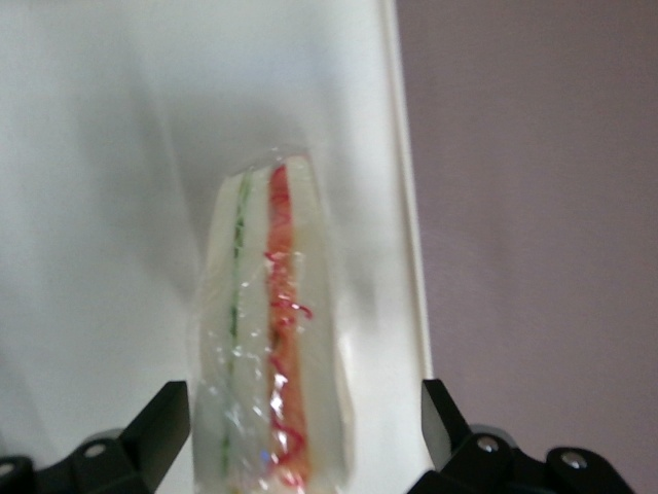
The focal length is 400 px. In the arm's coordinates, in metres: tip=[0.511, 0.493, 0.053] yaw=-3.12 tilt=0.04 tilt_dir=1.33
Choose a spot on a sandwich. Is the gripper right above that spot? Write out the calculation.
Sandwich: at (269, 340)
Spot straight below the gripper: (308, 383)
Offset right in the picture ≈ -0.012 m
Offset up in the picture ≈ 0.023 m
Picture right, in the arm's axes = (cos(yaw), sin(yaw)) = (cos(-3.12), sin(-3.12)) = (-1.000, -0.022)
Picture up, in the arm's axes = (-sin(yaw), cos(yaw)) = (0.022, -1.000)
Move = offset right × picture right + offset up × picture up = -0.012 × (-1.000, -0.022) + 0.023 × (0.022, -1.000) = (0.013, -0.023) m
Goal = tip + move = (0.511, 0.493) + (0.013, -0.023) = (0.524, 0.470) m
Length of the move = √(0.013² + (-0.023)²) = 0.026 m
Lined up (within 0.02 m)? 0.026 ≥ 0.02, so no
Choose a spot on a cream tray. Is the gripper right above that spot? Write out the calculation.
Cream tray: at (103, 154)
Spot straight below the gripper: (308, 383)
Offset right in the picture ≈ -0.107 m
Offset up in the picture ≈ 0.094 m
Picture right, in the arm's axes = (cos(yaw), sin(yaw)) = (cos(-3.12), sin(-3.12)) = (-1.000, -0.022)
Picture up, in the arm's axes = (-sin(yaw), cos(yaw)) = (0.022, -1.000)
Move = offset right × picture right + offset up × picture up = -0.107 × (-1.000, -0.022) + 0.094 × (0.022, -1.000) = (0.109, -0.092) m
Goal = tip + move = (0.511, 0.493) + (0.109, -0.092) = (0.620, 0.401) m
Length of the move = √(0.109² + (-0.092)²) = 0.143 m
Lined up (within 0.02 m)? 0.143 ≥ 0.02, so no
